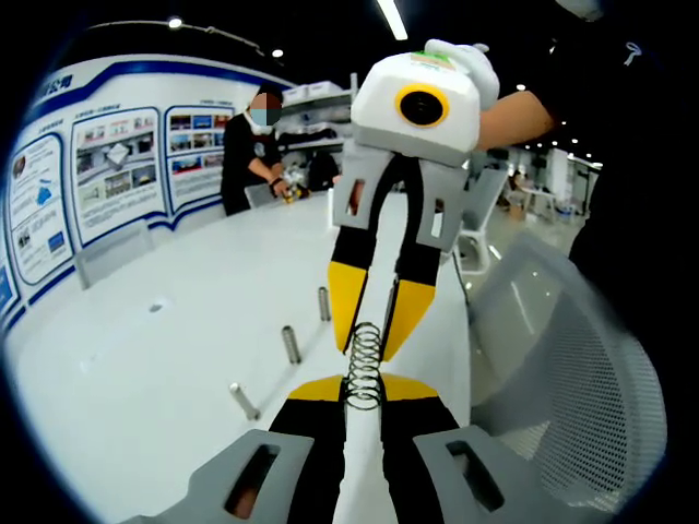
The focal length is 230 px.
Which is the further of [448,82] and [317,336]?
[317,336]

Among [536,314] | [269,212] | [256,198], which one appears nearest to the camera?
[536,314]

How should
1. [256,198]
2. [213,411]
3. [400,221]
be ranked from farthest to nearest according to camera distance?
[256,198] > [400,221] > [213,411]

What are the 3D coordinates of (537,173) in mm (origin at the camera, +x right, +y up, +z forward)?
(4430, 2298, 3984)

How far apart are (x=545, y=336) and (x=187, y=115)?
2800 millimetres

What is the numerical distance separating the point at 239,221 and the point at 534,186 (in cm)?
549.7

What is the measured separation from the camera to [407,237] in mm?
131

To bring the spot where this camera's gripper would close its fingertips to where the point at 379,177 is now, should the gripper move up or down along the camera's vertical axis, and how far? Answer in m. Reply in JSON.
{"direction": "up", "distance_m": 0.114}

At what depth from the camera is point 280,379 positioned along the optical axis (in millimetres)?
252

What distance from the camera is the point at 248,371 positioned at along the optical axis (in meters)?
0.258

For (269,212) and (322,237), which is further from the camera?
(269,212)

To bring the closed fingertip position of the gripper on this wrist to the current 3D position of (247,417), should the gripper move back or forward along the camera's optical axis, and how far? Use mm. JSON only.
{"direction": "forward", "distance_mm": 80}

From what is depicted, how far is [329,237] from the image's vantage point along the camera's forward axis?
2.407ft

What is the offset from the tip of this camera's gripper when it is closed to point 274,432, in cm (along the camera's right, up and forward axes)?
(-2.9, 0.6, -5.9)

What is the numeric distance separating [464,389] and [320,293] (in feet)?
0.777

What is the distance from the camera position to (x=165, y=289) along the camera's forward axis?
1.443 feet

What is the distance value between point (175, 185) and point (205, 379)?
227.4cm

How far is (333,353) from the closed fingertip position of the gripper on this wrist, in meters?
0.192

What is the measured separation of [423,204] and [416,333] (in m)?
0.243

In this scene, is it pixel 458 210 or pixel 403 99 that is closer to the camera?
pixel 403 99

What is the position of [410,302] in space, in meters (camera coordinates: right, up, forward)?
(0.028, -0.019, 0.118)

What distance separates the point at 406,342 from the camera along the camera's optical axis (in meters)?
0.310

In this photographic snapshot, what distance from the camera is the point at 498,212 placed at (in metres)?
4.111

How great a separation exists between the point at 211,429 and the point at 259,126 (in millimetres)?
1549

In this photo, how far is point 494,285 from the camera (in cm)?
33.1

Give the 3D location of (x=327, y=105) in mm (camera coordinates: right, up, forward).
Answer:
(-353, 2001, 2336)

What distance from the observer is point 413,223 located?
5.21 inches
